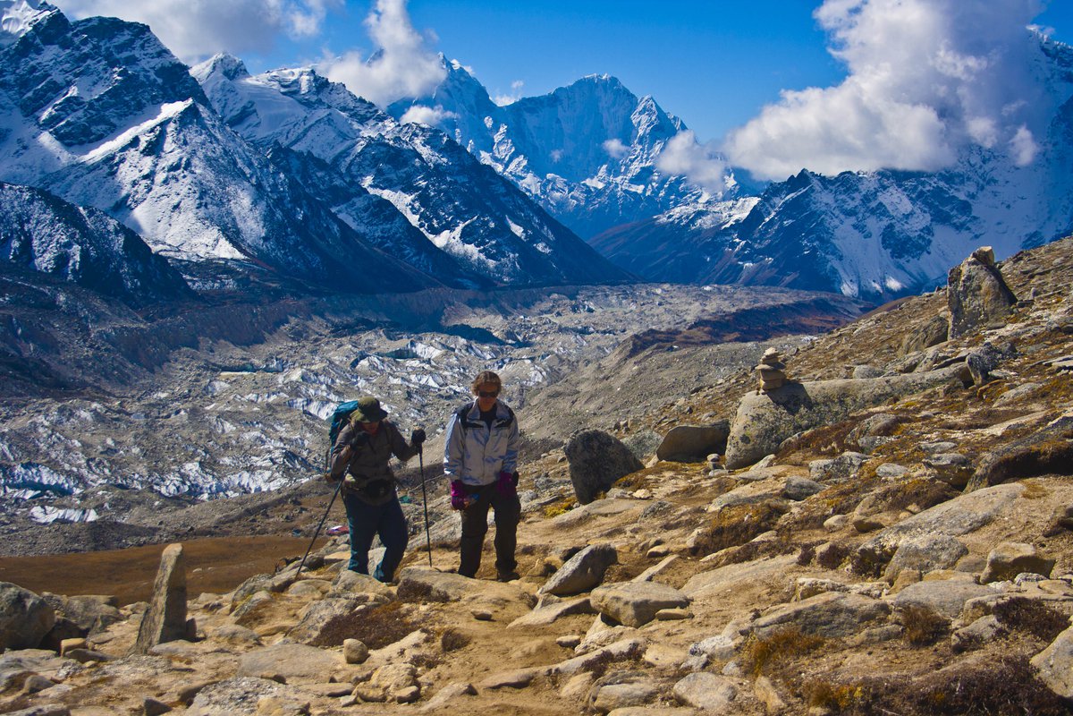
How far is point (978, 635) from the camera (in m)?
5.576
